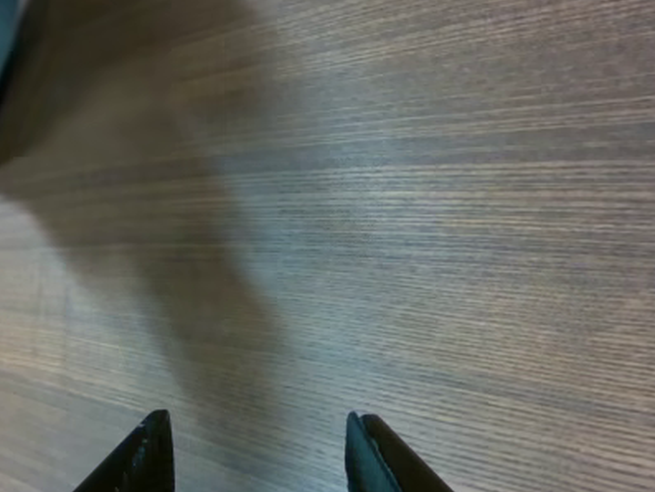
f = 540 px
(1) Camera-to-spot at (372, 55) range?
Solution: 277 millimeters
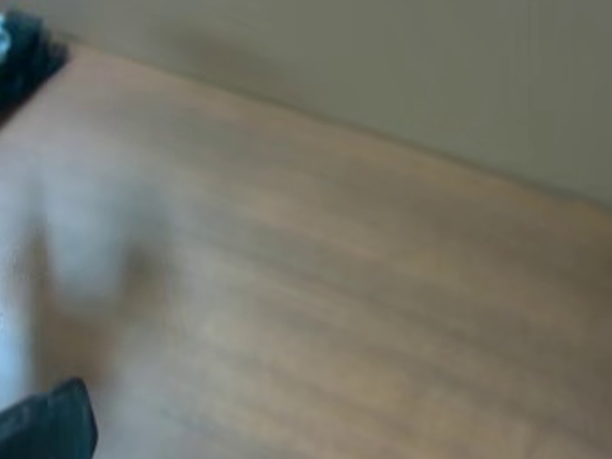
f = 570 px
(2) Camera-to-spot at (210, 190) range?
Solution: 647 millimeters
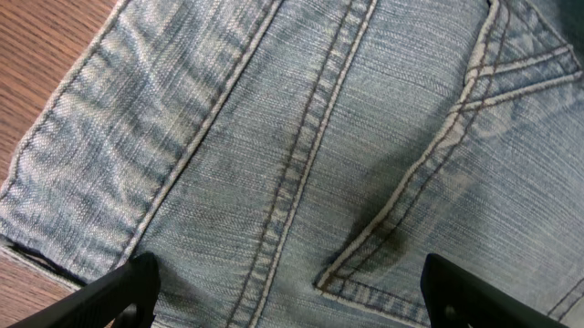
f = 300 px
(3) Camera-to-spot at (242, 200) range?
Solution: 102 millimeters
